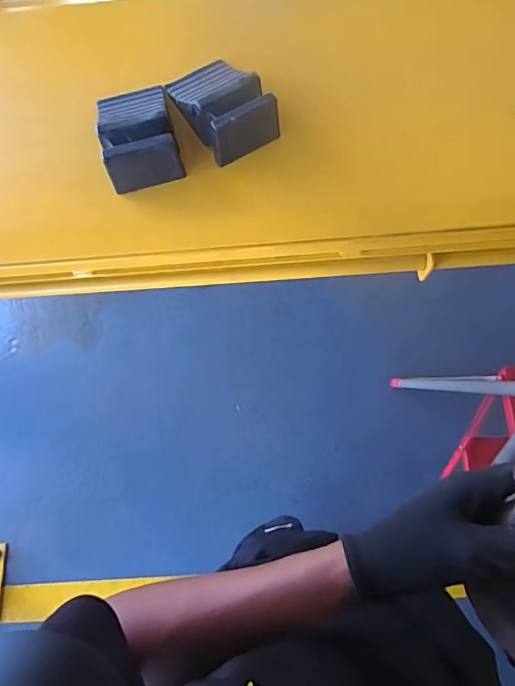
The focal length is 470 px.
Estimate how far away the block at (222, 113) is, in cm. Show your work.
Edges: (201, 67), (260, 148)
Real size ≈ 13.6 cm
Size in pixels = √((260 − 201)² + (148 − 67)²) = 100 px
Distance = focal length × real size / size in pixels = 470 × 13.6 / 100 = 63.9 cm
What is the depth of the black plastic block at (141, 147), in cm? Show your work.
Edges: (125, 94), (149, 188)
Real size ≈ 13.0 cm
Size in pixels = √((149 − 125)² + (188 − 94)²) = 97 px
Distance = focal length × real size / size in pixels = 470 × 13.0 / 97 = 63.0 cm
